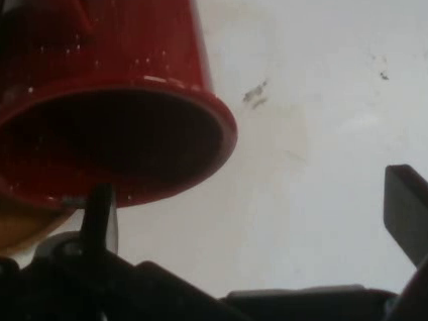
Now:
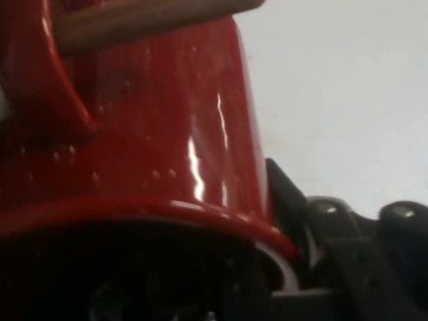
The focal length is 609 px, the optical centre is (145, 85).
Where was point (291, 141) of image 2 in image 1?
[257, 22]
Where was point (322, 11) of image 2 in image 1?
out of view
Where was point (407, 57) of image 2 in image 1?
out of view
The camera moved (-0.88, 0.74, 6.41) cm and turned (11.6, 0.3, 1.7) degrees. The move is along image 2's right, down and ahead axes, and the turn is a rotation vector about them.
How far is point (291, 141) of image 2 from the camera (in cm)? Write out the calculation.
In image 1: (257, 22)
Lens distortion: small
Corrected for the turn = (257, 22) rotated by (-11.6, -0.3, -1.7) degrees = (254, 142)
Shift in x = 254 − 291 = -37 px
Pixels from centre = 254 − 145 = 109 px
Depth = (focal length × move right − pixels from centre × move ahead) / shift = (609 × (-0.88) − 109 × 6.41) / (-37) = (-535.92 − 698.69) / (-37) = -1234.61 / (-37) = 33.4 cm
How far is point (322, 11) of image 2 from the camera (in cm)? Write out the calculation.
In image 1: out of view, so can't triangulate
Depth ≈ 43.4 cm
